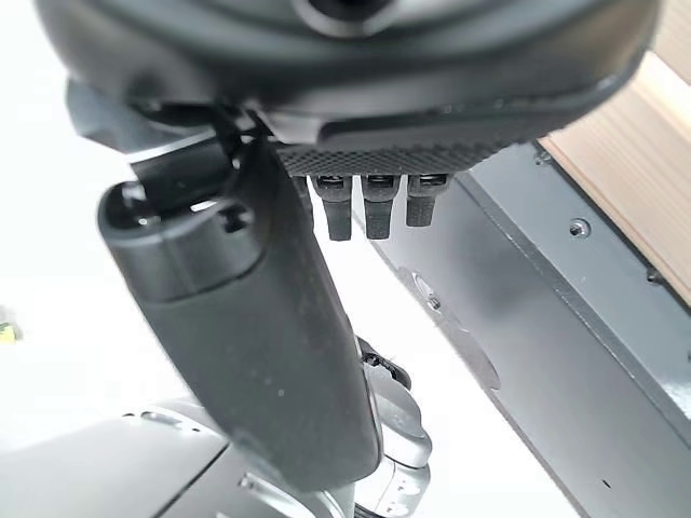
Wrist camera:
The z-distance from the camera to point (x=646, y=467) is 9.3 in.
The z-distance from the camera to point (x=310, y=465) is 4.0 in.
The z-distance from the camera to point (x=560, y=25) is 1.6 in.
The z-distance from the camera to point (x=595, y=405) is 10.0 in.
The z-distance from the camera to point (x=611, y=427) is 9.9 in.
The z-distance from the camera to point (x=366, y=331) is 23.9 in.
